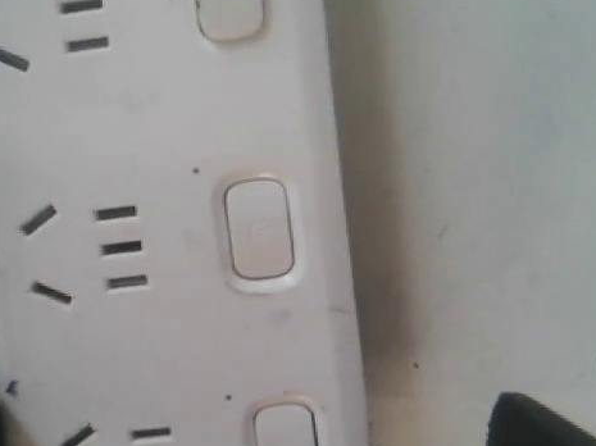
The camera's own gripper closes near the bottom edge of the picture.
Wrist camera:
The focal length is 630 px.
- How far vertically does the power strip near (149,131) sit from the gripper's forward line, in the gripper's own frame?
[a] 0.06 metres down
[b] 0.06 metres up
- [b] 0.06 metres up
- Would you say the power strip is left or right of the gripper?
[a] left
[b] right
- [a] left
